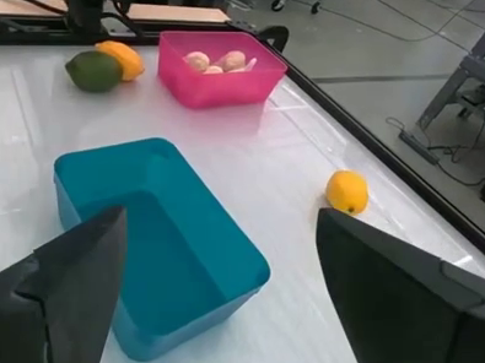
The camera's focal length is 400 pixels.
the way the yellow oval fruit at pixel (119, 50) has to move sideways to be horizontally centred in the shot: right.
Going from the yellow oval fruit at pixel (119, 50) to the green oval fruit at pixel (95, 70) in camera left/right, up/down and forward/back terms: 2.7 cm to the left, 3.6 cm down and 3.6 cm back.
